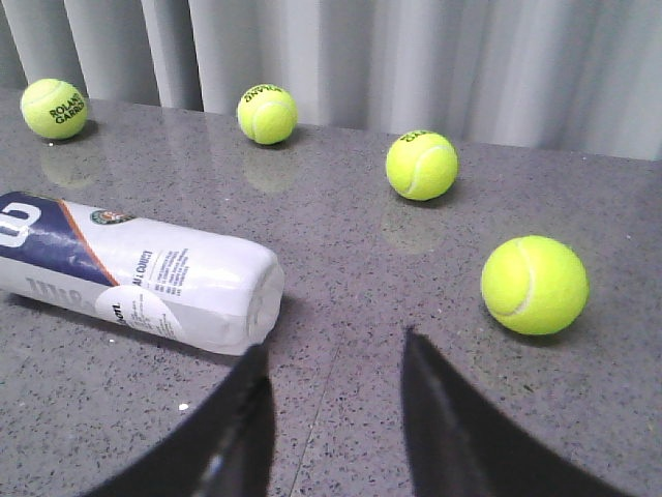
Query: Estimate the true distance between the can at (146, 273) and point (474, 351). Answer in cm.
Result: 21.3 cm
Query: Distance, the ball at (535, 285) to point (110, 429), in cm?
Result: 26.6 cm
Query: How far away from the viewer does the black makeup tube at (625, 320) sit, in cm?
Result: can't see any black makeup tube
